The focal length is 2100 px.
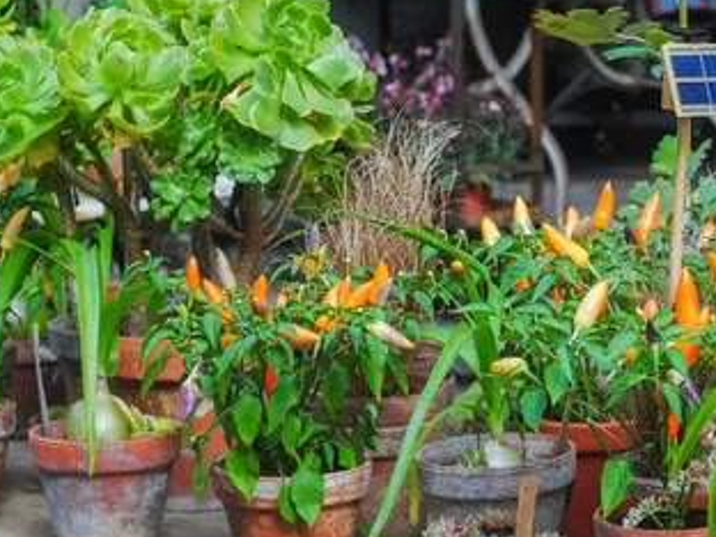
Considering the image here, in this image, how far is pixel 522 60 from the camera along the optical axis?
711 centimetres

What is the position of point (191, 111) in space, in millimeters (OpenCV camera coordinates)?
(-232, -220, 2955)

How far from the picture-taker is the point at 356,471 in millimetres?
2699

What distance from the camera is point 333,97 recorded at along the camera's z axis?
287 cm

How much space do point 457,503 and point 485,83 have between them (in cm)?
414

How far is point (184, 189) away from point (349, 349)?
1.27 ft

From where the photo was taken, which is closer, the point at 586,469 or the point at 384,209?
the point at 586,469

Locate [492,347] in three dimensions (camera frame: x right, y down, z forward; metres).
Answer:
(0.17, 0.10, 2.59)

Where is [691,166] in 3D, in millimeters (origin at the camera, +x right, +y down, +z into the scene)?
(491, -150, 3073)

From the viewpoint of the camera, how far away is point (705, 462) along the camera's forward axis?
2.43m

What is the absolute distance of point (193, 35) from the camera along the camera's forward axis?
2.98 metres

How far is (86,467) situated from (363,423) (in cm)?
37

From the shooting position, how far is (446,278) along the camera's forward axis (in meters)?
2.98

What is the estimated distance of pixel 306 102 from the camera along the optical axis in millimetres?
2823

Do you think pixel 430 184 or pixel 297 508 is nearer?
pixel 297 508

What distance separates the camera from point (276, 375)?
2656 mm

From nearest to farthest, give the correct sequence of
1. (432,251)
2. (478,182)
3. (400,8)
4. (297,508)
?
(297,508) < (432,251) < (478,182) < (400,8)

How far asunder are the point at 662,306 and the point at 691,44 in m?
0.34

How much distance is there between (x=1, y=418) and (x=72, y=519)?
312 mm

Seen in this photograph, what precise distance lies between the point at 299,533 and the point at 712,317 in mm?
587

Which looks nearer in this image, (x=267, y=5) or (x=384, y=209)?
(x=267, y=5)

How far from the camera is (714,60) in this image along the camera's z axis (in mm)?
2626

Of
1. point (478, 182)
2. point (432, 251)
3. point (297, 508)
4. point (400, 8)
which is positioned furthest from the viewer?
point (400, 8)
